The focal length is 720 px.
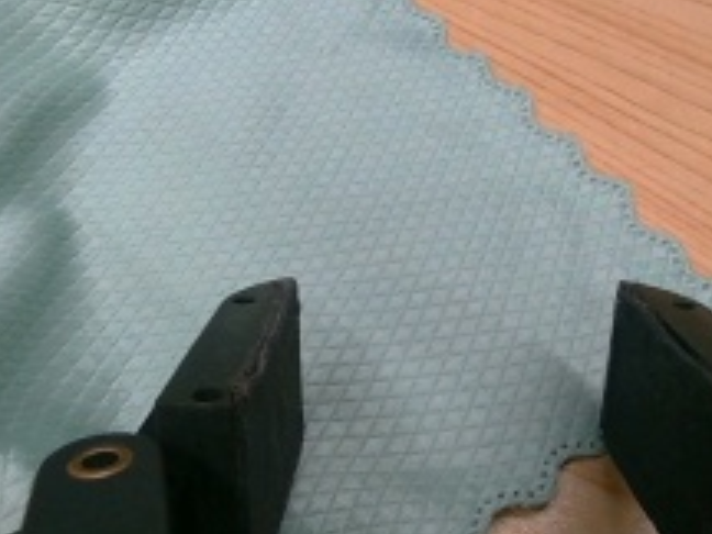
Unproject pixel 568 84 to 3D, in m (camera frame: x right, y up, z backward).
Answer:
(0.043, 0.037, -0.146)

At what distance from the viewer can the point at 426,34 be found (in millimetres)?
155

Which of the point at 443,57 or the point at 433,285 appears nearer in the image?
the point at 433,285

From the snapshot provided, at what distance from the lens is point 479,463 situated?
3.61 inches

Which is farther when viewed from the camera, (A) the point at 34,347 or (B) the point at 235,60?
(B) the point at 235,60

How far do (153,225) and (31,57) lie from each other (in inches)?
1.95

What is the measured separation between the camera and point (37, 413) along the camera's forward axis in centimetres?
9.6

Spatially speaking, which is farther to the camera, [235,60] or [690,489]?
[235,60]

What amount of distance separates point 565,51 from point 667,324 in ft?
0.30

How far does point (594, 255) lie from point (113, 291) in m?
0.08

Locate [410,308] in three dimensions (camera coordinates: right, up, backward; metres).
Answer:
(0.008, -0.006, -0.108)

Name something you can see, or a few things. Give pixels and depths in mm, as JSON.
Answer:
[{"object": "cloth", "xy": [110, 136], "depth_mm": 141}]

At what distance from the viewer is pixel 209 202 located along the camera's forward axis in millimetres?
131

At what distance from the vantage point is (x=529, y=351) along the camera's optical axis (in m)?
0.10

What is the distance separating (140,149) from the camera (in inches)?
5.47

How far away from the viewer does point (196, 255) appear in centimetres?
11.4

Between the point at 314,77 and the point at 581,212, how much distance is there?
61mm

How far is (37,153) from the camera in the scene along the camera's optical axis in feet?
0.45
